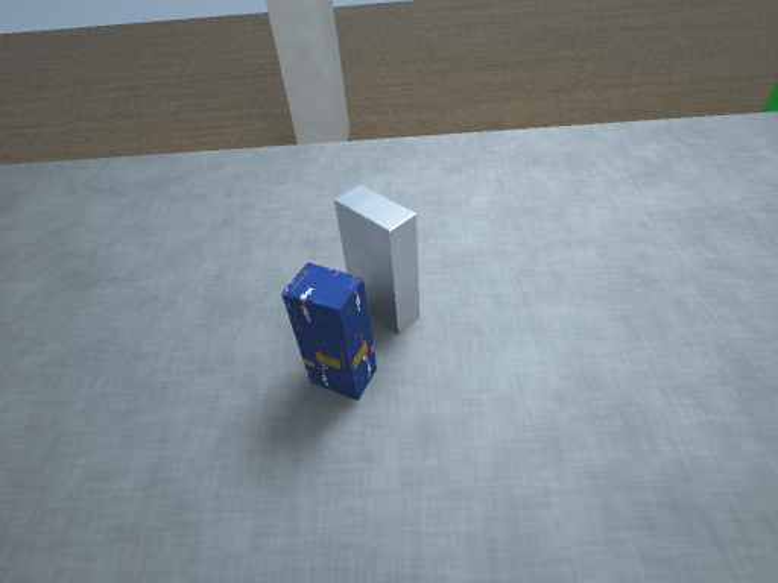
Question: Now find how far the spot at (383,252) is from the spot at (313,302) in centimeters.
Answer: ~7.9 centimeters.

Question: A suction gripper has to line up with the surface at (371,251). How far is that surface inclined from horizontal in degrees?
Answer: ~90°.

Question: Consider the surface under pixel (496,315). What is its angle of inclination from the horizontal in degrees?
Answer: ~0°.

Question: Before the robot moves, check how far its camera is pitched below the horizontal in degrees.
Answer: ~45°.

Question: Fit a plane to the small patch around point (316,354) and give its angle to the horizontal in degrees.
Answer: ~90°.

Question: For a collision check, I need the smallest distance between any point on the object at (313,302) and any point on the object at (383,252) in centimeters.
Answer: ~4.0 centimeters.

